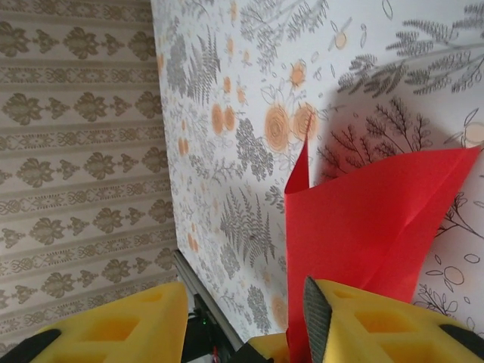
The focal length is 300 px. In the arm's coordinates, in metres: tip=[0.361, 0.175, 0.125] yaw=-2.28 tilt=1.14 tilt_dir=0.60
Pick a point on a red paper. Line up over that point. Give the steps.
Red paper: at (361, 228)
Going straight down, the gripper lands at: (456, 232)
Error right in the picture: about -0.033 m
Error up in the picture: about -0.005 m
Picture right, in the arm's axes = (cos(yaw), sin(yaw)) = (cos(-2.28), sin(-2.28)) = (-0.651, -0.759)
Picture up, in the arm's axes = (-sin(yaw), cos(yaw)) = (0.759, -0.651)
Move = error right * picture right + error up * picture up = -0.033 * (-0.651, -0.759) + (-0.005) * (0.759, -0.651) = (0.018, 0.028) m
Target = tip + move = (0.361, 0.175) + (0.018, 0.028) = (0.379, 0.203) m
Length of the move = sqrt(0.018^2 + 0.028^2) = 0.033 m
Lined up before the move (within 0.02 m)? 0.033 >= 0.02, so no
